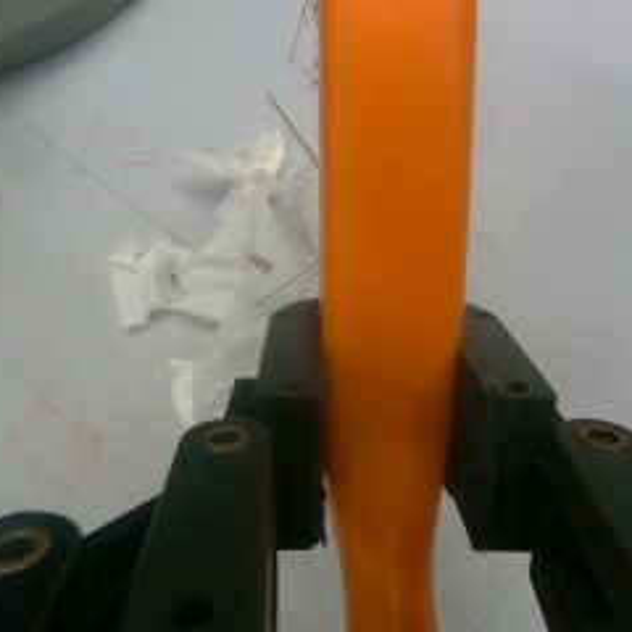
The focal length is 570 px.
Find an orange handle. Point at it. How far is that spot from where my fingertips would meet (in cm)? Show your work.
Where the fingertips would meet: pixel (373, 348), depth ~ 11.2 cm
Orange handle: pixel (396, 43), depth ~ 7.7 cm
Ahead = object depth - fingertip depth = 7.7 - 11.2 = -3.5 cm
Right of the fingertips ~ 0.0 cm
Down from the fingertips ~ -4.3 cm
Straight-line distance = sqrt(ahead**2 + right**2 + down**2) = sqrt((-3.5)**2 + 0.0**2 + (-4.3)**2) = 5.5 cm
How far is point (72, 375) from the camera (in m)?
0.252
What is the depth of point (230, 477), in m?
0.064
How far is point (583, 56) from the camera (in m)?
0.252
